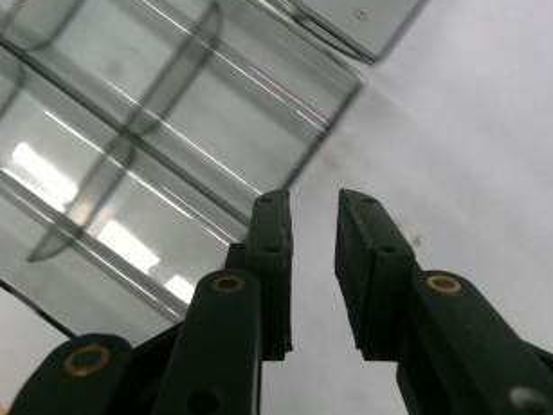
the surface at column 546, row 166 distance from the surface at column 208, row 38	155 millimeters
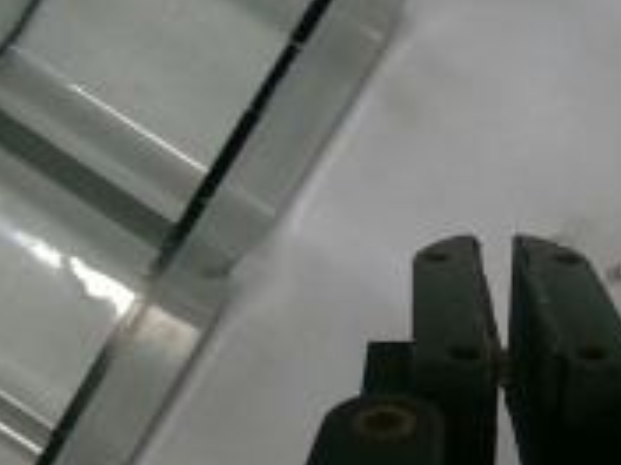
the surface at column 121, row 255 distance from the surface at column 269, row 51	48 millimeters
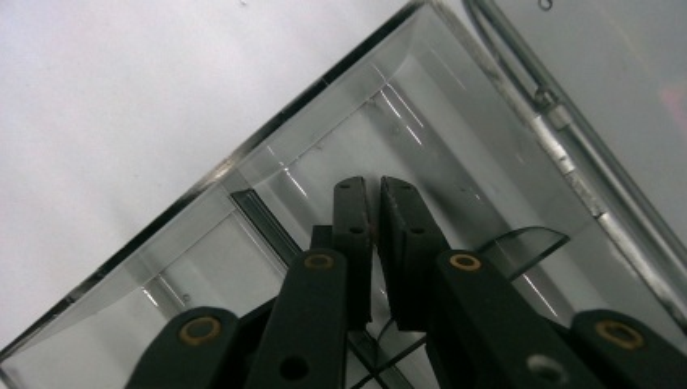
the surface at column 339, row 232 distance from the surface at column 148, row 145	78 millimeters
